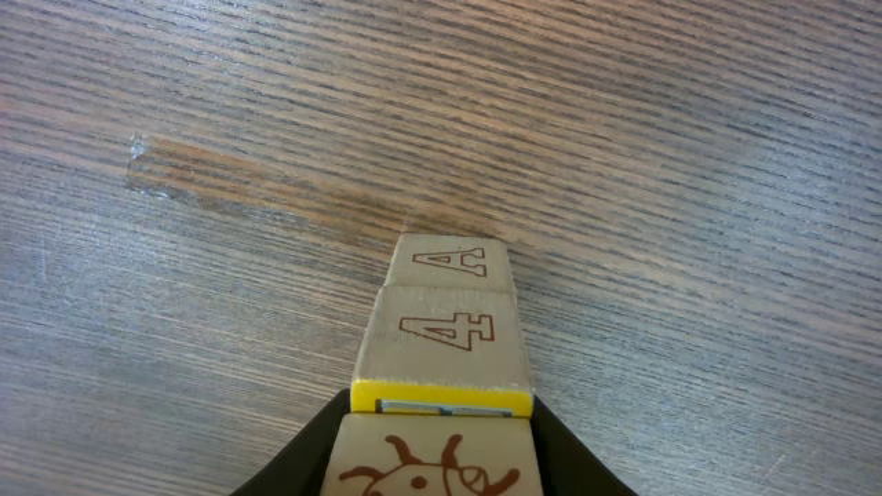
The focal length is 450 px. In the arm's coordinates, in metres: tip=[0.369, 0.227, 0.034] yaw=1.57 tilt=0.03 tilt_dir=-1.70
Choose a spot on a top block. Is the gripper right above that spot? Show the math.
Top block: at (455, 262)
Going straight down, the gripper lands at: (441, 301)
Error right in the picture ≈ 0.004 m
Error up in the picture ≈ 0.023 m
Picture right, in the arm's axes = (cos(yaw), sin(yaw)) = (cos(1.57), sin(1.57)) = (0.001, 1.000)
Picture up, in the arm's axes = (-sin(yaw), cos(yaw)) = (-1.000, 0.001)
Move = error right × picture right + error up × picture up = 0.004 × (0.001, 1.000) + 0.023 × (-1.000, 0.001) = (-0.023, 0.004) m
New position = tip + move = (0.369, 0.227) + (-0.023, 0.004) = (0.346, 0.231) m
Distance to move = √((-0.023)² + 0.004²) = 0.023 m
Lined up (within 0.02 m)? 0.023 ≥ 0.02, so no
